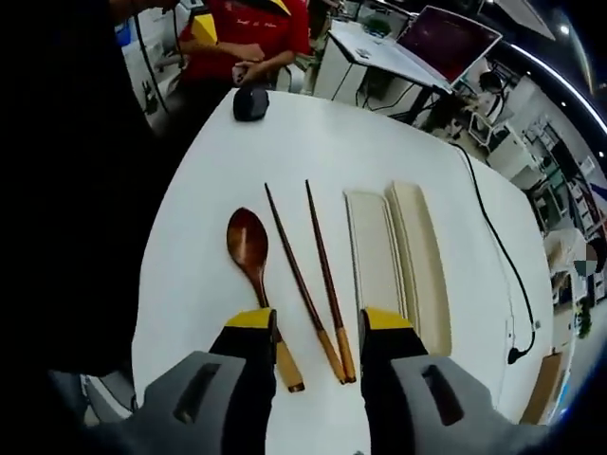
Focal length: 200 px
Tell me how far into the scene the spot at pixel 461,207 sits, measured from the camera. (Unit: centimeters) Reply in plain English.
Seen from the camera, the spot at pixel 461,207 lies at a depth of 30.2 cm.
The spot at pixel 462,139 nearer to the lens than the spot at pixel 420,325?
nope
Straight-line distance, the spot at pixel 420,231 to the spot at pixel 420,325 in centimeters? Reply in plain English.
The estimated distance from the spot at pixel 420,325 to the spot at pixel 420,231 is 11.5 cm.
